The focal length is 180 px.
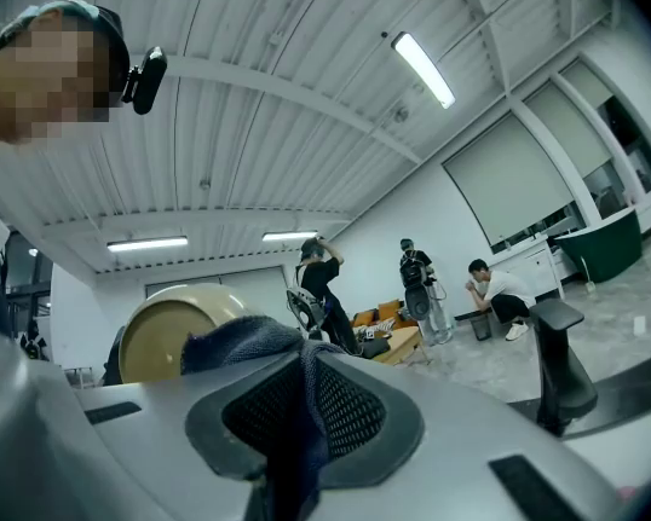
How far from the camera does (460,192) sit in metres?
2.633

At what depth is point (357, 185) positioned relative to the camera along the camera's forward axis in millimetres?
3275

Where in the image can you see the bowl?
[167, 329]

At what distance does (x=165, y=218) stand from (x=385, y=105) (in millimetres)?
3205

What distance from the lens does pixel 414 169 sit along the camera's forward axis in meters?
2.939

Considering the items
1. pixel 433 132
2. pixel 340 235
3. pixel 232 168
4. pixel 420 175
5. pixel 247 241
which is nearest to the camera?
pixel 232 168

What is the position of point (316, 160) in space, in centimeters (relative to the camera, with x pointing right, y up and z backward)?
(-10.6, 138.6, -234.2)

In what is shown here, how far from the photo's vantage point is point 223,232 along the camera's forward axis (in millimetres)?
3071

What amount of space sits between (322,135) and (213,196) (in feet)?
5.415

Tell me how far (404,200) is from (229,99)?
322.8cm

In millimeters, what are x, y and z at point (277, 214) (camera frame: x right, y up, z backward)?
(-823, 805, -3057)

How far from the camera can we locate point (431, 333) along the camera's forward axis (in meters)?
2.358

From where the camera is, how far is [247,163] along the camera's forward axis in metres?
1.946

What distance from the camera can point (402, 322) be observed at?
2963 millimetres

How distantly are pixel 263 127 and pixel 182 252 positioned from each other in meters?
2.977

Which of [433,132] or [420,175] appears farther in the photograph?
[420,175]

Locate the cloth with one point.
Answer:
[252, 341]

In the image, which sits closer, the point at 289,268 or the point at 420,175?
the point at 420,175

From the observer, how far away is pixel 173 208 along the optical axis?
2.012 meters
